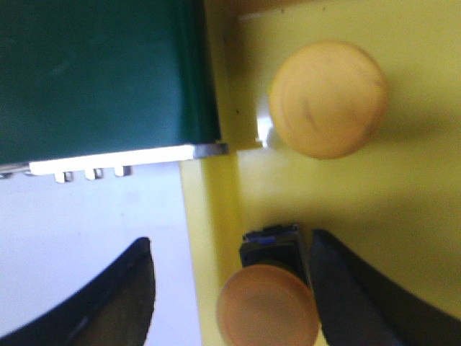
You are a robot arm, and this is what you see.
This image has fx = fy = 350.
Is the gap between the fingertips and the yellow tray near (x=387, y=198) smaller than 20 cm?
yes
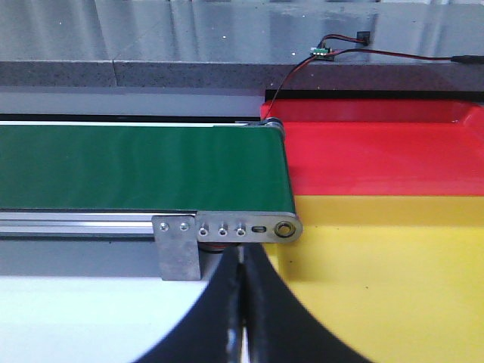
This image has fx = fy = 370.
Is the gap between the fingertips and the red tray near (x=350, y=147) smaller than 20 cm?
no
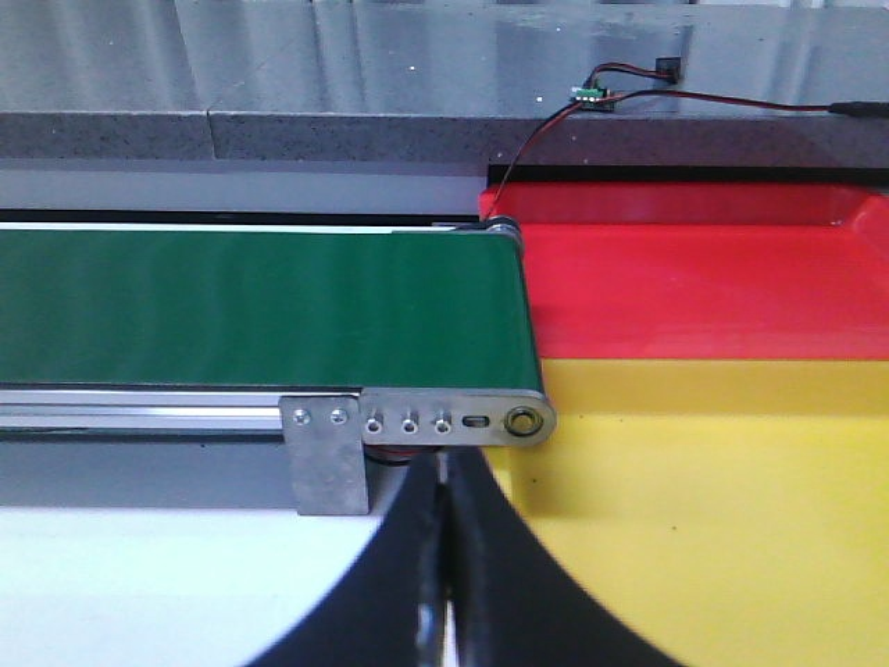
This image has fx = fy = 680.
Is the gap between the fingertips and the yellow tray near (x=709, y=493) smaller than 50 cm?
yes
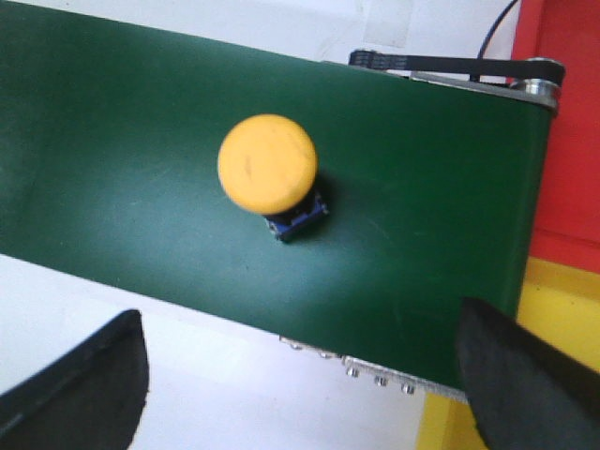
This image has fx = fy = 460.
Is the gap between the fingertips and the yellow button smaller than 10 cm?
yes
